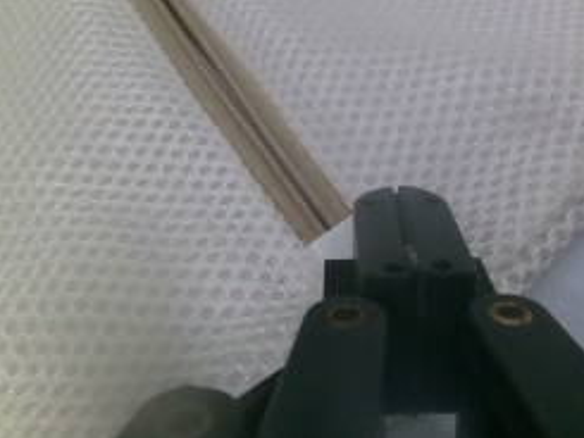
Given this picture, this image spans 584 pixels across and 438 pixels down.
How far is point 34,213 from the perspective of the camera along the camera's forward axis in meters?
0.116

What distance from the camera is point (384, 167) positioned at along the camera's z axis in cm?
11.5

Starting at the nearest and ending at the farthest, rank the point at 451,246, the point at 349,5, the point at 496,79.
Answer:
the point at 451,246 < the point at 496,79 < the point at 349,5

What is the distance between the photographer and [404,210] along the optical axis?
94 millimetres

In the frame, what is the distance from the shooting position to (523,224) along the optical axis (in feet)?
0.315

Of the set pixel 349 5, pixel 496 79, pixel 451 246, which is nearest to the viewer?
pixel 451 246

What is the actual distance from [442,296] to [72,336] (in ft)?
0.219

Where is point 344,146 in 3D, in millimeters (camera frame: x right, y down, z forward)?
(13, -17, 122)

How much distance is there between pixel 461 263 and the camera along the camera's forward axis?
0.075 m

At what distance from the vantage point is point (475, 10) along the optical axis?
0.156 m

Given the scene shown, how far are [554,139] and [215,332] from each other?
0.079 meters

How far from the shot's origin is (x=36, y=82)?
16.0 cm

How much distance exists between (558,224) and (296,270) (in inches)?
2.02

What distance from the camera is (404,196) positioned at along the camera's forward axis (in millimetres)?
98

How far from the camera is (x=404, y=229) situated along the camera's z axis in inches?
3.45

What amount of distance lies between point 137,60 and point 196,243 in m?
0.082

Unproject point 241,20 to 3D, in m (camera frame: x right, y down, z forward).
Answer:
(-0.016, -0.064, 0.168)

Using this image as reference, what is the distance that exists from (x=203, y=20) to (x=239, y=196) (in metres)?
0.088

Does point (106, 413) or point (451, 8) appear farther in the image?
point (451, 8)

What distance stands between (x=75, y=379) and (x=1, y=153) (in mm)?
70

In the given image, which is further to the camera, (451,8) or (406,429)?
(451,8)

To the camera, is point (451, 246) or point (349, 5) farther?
point (349, 5)

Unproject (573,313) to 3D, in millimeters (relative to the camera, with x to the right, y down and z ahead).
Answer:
(57, 19, 99)
